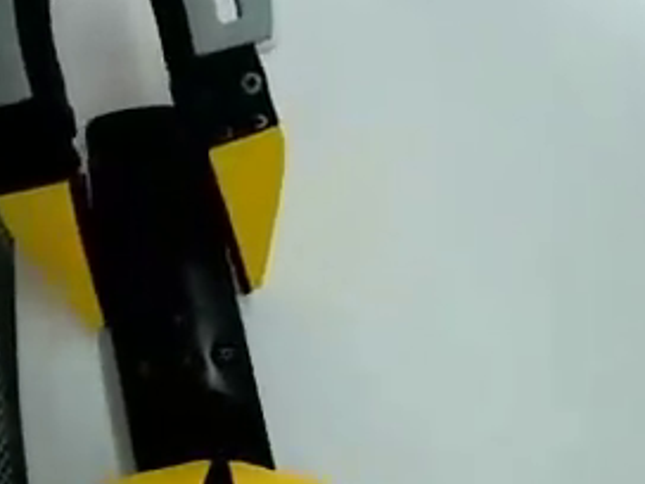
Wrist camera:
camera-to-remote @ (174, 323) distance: 13.7 centimetres
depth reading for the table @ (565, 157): 20.7 centimetres
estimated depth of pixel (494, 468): 15.5 centimetres
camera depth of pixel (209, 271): 14.5 centimetres
